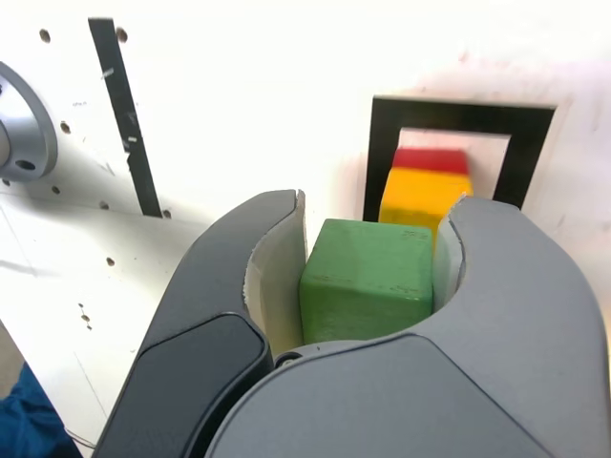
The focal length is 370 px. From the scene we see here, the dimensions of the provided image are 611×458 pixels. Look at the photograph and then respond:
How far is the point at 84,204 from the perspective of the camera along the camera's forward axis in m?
0.34

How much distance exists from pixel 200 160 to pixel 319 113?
100 mm

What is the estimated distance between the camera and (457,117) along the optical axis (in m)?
0.21

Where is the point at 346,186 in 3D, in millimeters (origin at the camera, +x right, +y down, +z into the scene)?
(30, -29, 255)

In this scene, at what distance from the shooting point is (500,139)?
0.697 feet

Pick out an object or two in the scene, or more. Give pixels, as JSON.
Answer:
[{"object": "green cube", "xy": [367, 279]}]

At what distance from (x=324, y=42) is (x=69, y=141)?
0.744 feet

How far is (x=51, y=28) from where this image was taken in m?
0.26

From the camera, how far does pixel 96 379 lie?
512 millimetres

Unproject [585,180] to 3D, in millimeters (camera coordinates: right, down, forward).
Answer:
(162, -28, 211)

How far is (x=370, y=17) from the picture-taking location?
0.20m

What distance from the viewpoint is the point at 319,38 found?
0.695ft

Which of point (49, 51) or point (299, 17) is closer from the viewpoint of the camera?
point (299, 17)

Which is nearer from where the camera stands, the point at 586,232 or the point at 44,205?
the point at 586,232

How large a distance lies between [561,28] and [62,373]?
2.182 ft

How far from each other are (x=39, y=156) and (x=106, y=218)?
0.237ft

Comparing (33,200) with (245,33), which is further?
(33,200)

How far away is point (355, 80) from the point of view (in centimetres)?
21.8
